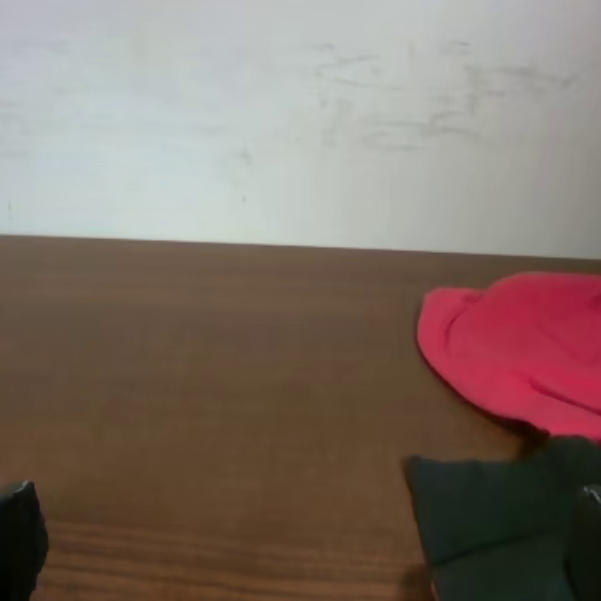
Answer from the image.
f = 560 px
Along where the gripper points, the separation between its tips and the cloth seen at 570,351 is 13in.
The horizontal offset in the image from the tool tip to the cloth seen at 570,351 is 8in to the right.
